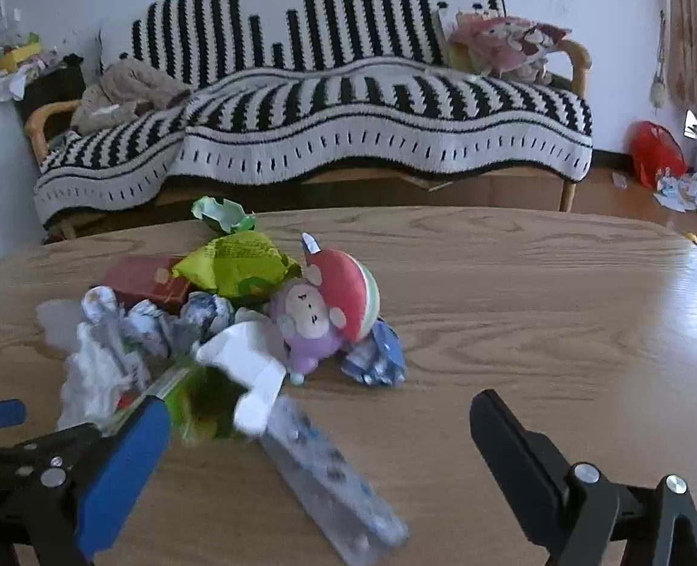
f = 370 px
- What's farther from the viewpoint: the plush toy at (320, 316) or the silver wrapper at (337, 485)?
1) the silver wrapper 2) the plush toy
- 2
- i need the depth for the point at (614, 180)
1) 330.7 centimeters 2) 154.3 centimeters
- 2
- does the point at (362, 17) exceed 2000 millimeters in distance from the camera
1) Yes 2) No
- 2
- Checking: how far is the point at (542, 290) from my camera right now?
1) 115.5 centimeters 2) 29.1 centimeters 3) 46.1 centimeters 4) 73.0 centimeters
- 2
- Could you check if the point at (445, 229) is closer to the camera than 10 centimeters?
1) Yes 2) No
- 2
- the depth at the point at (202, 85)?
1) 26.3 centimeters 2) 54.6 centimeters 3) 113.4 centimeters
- 3
